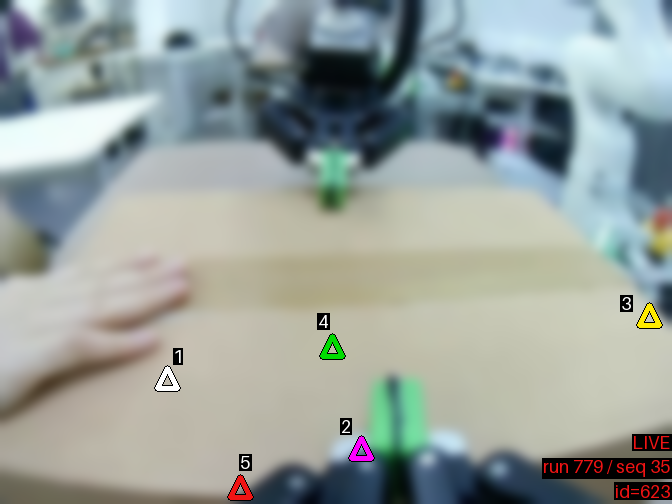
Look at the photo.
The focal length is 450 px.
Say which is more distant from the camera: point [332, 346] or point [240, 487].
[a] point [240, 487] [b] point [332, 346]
[b]
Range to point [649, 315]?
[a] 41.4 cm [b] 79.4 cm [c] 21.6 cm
[c]
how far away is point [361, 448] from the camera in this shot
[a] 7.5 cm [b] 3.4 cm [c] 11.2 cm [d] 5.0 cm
[c]
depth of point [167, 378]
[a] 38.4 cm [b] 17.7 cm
[b]
